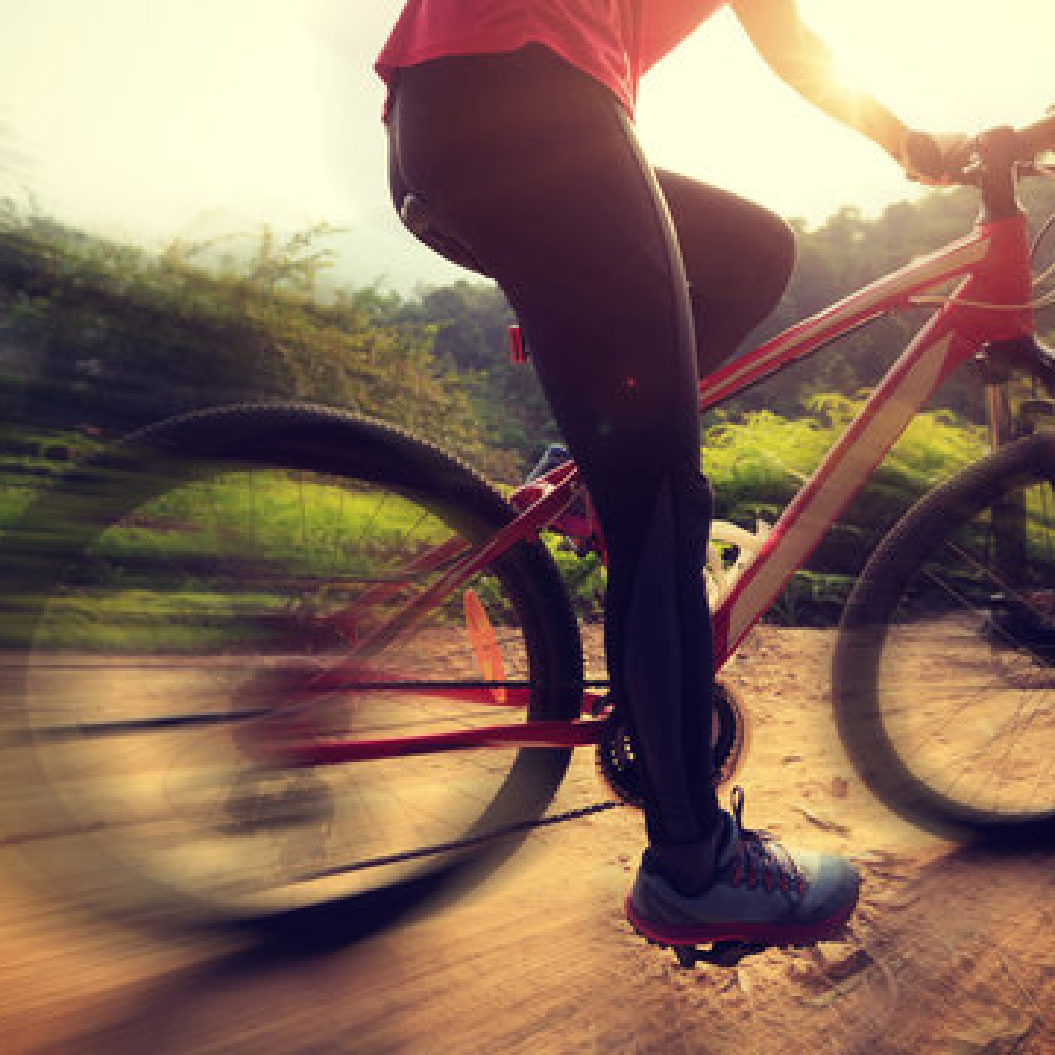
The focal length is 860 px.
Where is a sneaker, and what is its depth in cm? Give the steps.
Pixel: (748, 895)
Endpoints: (625, 907), (857, 883)
Span in the image = √((857 − 625)² + (907 − 883)²) = 233 px
Real span ≈ 24.5 cm
Distance from the camera = focal length × real span / span in the image = 860 × 24.5 / 233 = 90.4 cm
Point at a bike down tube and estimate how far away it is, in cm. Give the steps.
Pixel: (889, 402)
Endpoints: (719, 666), (1006, 221)
Span in the image = √((1006 − 719)² + (666 − 221)²) = 530 px
Real span ≈ 68.1 cm
Distance from the camera = focal length × real span / span in the image = 860 × 68.1 / 530 = 110.5 cm
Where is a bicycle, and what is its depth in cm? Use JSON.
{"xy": [441, 602], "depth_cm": 100.9}
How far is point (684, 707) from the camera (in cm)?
86.3
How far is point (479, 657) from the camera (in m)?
1.12
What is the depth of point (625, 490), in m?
0.83
